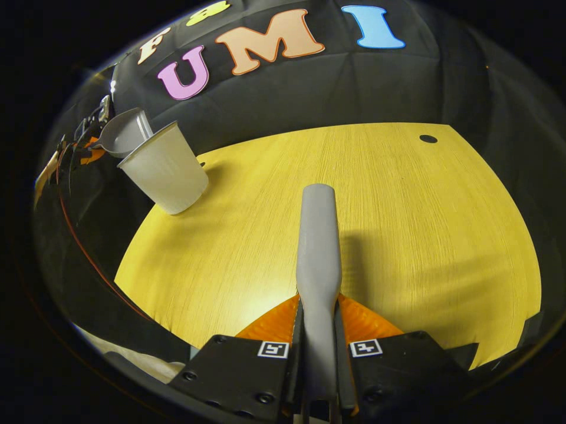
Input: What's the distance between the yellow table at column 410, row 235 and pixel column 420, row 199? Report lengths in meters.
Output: 0.107 meters
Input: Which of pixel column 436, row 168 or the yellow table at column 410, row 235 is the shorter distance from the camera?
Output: The yellow table at column 410, row 235
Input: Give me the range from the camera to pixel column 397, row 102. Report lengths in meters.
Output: 0.515 meters
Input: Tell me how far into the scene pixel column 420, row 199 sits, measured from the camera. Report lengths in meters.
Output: 0.310 meters
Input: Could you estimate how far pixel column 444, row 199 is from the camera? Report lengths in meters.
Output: 0.284 meters
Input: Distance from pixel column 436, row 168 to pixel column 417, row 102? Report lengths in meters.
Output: 0.408 meters
